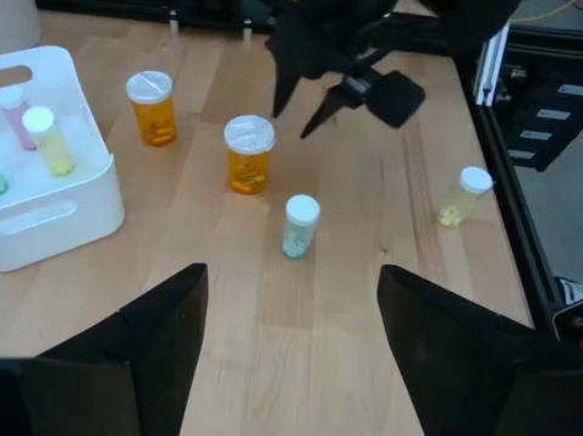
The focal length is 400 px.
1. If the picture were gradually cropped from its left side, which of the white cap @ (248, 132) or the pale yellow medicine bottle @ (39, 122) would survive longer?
the white cap
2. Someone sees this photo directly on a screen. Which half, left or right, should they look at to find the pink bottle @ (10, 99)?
left
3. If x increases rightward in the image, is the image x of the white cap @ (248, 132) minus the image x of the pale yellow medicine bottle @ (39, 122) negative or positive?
positive
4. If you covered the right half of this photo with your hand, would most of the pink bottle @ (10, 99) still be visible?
yes
